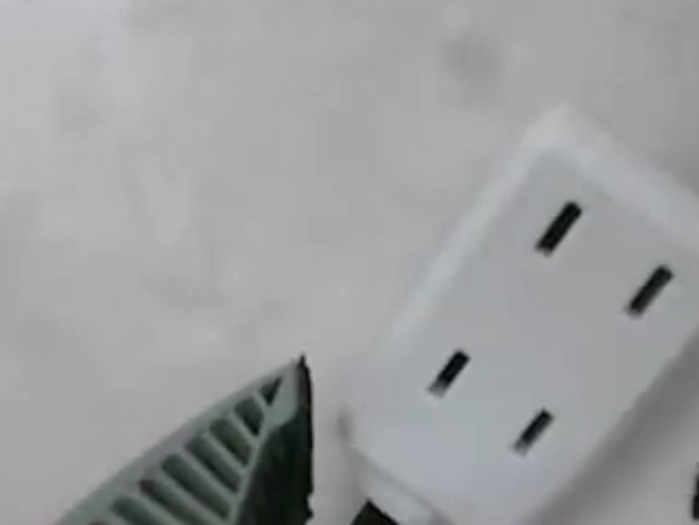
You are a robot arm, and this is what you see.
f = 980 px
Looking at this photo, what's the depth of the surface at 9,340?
16 centimetres
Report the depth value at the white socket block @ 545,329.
13 centimetres
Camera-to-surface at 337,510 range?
15 centimetres
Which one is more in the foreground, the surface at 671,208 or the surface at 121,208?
the surface at 671,208
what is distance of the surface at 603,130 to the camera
13 centimetres
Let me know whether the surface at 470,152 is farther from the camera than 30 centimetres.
no
